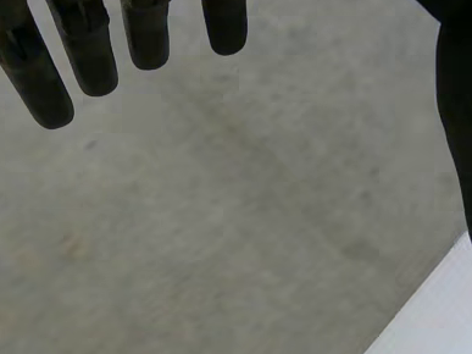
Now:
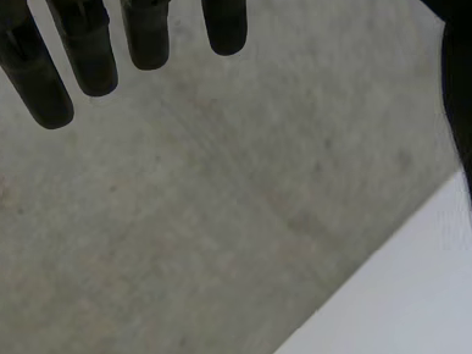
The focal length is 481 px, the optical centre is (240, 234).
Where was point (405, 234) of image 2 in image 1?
[459, 253]
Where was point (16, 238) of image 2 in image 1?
[88, 286]
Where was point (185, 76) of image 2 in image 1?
[234, 121]
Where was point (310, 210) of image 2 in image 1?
[363, 237]
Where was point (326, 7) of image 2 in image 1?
[359, 45]
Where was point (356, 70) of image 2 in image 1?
[393, 100]
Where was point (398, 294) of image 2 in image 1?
[466, 311]
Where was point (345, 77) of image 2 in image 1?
[384, 108]
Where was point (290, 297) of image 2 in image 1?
[352, 323]
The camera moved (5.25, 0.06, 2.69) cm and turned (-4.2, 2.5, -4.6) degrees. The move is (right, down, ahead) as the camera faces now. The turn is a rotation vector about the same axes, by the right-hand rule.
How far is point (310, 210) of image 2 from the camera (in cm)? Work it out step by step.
In image 1: (363, 237)
Lens distortion: small
With the camera's turn undone = (363, 237) rotated by (4.2, -2.5, 4.6) degrees = (342, 211)
Parallax in x = 342 − 310 = 32 px
Pixels from centre = 342 − 240 = 102 px
Depth = (focal length × move right − pixels from centre × move ahead) ÷ parallax = (481 × 5.25 − 102 × 2.69) ÷ 32 = (2525.25 − 274.38) ÷ 32 = 2250.87 ÷ 32 = 70.3 cm
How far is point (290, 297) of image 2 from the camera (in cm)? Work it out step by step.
In image 1: (352, 323)
Lens distortion: small
With the camera's turn undone = (352, 323) rotated by (4.2, -2.5, 4.6) degrees = (323, 294)
Parallax in x = 323 − 290 = 33 px
Pixels from centre = 323 − 240 = 83 px
Depth = (focal length × move right − pixels from centre × move ahead) ÷ parallax = (481 × 5.25 − 83 × 2.69) ÷ 33 = (2525.25 − 223.27) ÷ 33 = 2301.98 ÷ 33 = 69.8 cm
